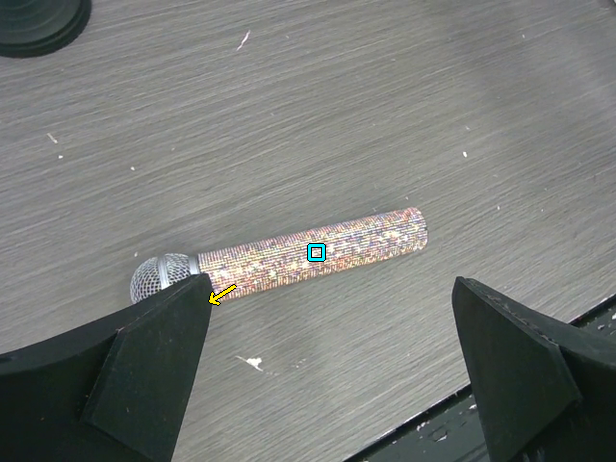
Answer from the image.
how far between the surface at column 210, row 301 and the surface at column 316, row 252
172 mm
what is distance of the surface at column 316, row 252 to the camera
318 mm
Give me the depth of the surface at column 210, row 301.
152 mm
